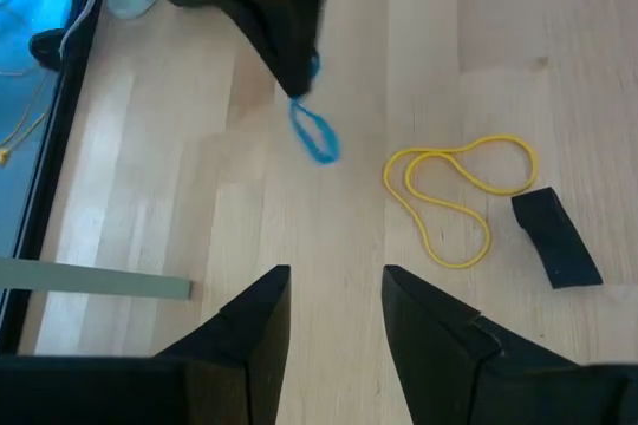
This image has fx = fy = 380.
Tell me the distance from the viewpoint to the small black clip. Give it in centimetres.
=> 17.9
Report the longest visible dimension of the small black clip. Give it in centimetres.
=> 4.9
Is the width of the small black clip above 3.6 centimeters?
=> no
